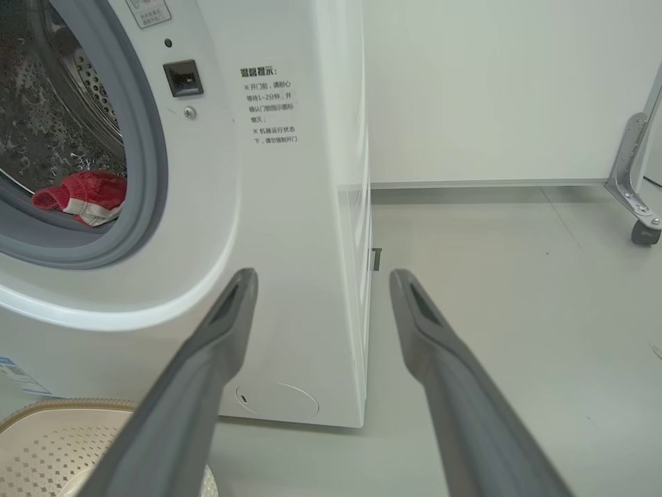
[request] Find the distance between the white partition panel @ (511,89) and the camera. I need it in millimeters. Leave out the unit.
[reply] 682
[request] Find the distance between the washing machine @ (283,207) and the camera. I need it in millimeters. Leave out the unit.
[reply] 237
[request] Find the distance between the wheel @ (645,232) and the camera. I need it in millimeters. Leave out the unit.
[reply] 681
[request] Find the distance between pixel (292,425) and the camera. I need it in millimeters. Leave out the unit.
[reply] 452
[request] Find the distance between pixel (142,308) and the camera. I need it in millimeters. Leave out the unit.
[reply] 335
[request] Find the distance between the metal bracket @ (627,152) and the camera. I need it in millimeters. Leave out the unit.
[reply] 727
